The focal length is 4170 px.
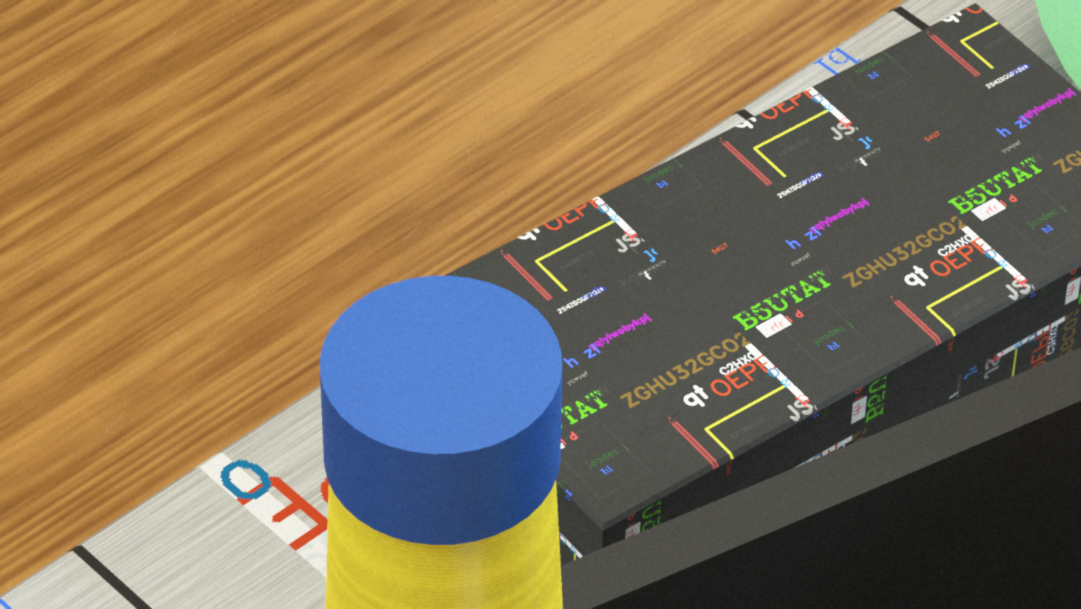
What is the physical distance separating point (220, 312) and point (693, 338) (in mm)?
1146

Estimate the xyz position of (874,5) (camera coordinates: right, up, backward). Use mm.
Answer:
(165, 147, -2057)

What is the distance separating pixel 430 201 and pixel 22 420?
22.8 centimetres

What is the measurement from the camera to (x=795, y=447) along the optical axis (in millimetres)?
768

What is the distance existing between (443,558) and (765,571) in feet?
0.64

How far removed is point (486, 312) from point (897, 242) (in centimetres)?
28.4

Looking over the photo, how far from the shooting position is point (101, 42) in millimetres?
2033

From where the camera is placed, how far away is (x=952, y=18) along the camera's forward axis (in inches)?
32.98

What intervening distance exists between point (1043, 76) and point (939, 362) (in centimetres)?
7.6

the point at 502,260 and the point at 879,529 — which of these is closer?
the point at 879,529

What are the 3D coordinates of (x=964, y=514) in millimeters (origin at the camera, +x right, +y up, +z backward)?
(74, -37, -728)

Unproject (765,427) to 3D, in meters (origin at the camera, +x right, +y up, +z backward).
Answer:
(0.041, -0.022, -0.761)

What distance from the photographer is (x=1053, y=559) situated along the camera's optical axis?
753 mm

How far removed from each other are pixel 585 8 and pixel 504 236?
0.16m

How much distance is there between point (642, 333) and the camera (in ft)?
2.55

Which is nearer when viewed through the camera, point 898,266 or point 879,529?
point 879,529

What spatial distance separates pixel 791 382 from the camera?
769mm

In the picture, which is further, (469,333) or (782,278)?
(782,278)

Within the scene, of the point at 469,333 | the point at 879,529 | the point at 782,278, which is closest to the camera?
the point at 469,333

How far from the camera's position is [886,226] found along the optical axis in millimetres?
797

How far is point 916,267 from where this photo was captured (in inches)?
31.09

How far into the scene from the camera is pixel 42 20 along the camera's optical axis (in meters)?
2.04

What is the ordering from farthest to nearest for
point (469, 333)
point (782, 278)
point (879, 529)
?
point (782, 278) > point (879, 529) > point (469, 333)
